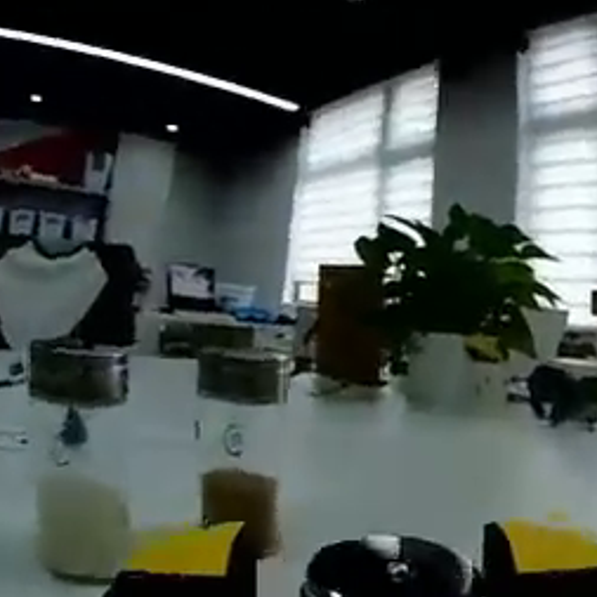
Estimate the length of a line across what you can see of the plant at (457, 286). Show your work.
Physical size ≈ 29.3 cm
Endpoints: (383, 302), (533, 271)
Size in the image = √((533 − 383)² + (302 − 271)²) = 153 px
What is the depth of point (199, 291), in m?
3.21
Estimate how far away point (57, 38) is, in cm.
255.8
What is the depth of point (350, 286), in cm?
103.7
